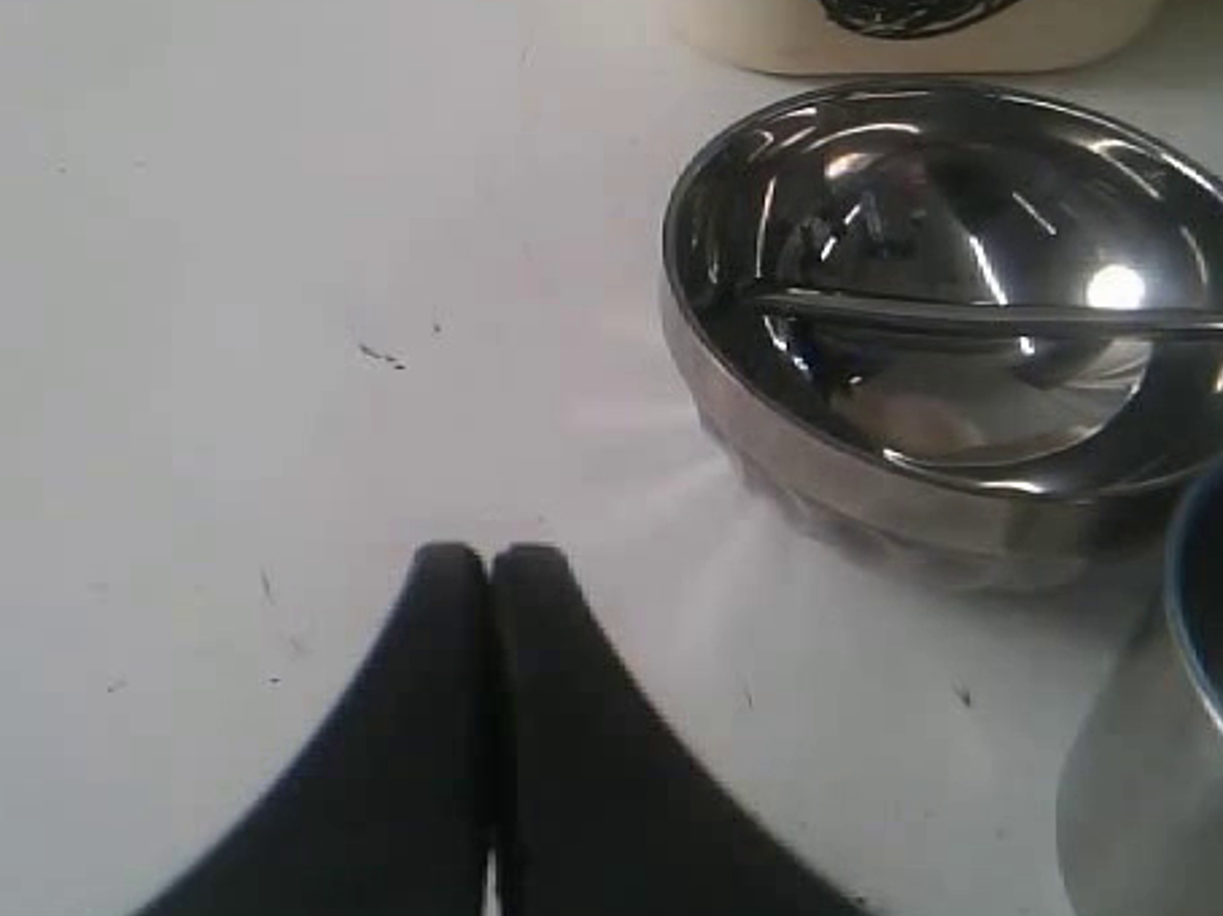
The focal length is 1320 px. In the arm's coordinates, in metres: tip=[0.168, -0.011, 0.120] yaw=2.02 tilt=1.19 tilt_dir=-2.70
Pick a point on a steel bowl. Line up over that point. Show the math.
Steel bowl: pixel (954, 488)
Spot straight below the gripper: below the picture
Gap right in the picture ≈ 0.077 m
Gap up in the picture ≈ 0.070 m
Picture right, in the arm's axes = (cos(yaw), sin(yaw)) = (cos(2.02), sin(2.02)) = (-0.434, 0.901)
Picture up, in the arm's axes = (-sin(yaw), cos(yaw)) = (-0.901, -0.434)
Move = gap right × picture right + gap up × picture up = 0.077 × (-0.434, 0.901) + 0.070 × (-0.901, -0.434) = (-0.096, 0.039) m
New position = tip + move = (0.168, -0.011) + (-0.096, 0.039) = (0.072, 0.028) m
Distance to move = √((-0.096)² + 0.039²) = 0.104 m
Already lined up (within 0.02 m)? 0.104 ≥ 0.02, so no
